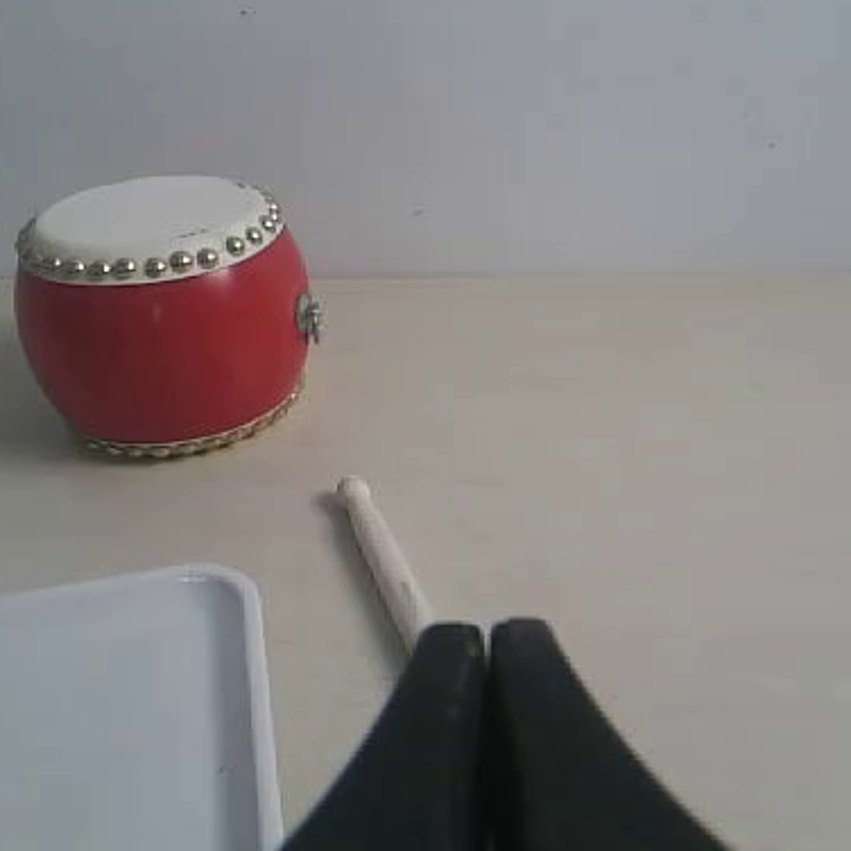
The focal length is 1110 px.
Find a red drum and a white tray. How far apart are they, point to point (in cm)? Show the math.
Red drum: at (168, 315), depth ≈ 49.7 cm
White tray: at (7, 788), depth ≈ 36.8 cm
Gap across the image ≈ 16.5 cm
Depth gap = 49.7 − 36.8 = 12.9 cm
Distance = √(gap across the image² + depth gap²) = √(16.5² + 12.9²) = 20.9 cm
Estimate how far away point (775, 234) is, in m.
0.678
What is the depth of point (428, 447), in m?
0.539
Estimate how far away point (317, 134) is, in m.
0.677
